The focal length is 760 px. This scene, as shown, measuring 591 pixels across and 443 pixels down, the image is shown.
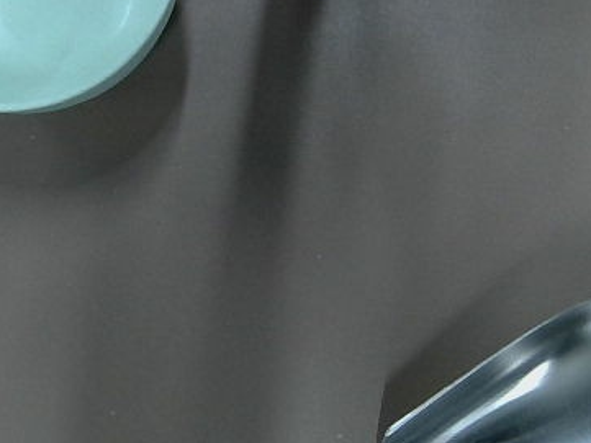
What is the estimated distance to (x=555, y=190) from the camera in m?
0.328

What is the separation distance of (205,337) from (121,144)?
0.094 metres

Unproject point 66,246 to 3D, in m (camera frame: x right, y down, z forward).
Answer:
(-0.102, 0.011, 0.332)

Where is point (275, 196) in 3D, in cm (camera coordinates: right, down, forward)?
(-0.9, -1.1, 33.2)

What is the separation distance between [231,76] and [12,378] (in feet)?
0.543

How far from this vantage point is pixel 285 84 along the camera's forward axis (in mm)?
336

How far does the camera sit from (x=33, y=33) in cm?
33.7

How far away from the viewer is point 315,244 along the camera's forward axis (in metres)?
0.329

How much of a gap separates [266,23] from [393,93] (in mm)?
65

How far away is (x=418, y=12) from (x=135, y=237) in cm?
15.9

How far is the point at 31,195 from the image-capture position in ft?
1.100

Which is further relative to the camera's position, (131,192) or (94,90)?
(131,192)

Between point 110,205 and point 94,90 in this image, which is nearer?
point 94,90

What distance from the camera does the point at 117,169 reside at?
33.5 centimetres

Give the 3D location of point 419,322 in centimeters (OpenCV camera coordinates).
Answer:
(5.3, 4.3, 32.4)

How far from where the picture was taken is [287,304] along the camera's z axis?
32.7 centimetres

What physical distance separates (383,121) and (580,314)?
11.3 centimetres

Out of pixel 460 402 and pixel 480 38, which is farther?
pixel 480 38

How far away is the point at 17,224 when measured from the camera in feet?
1.096

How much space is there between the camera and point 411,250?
32.7cm

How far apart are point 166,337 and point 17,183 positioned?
0.097 metres
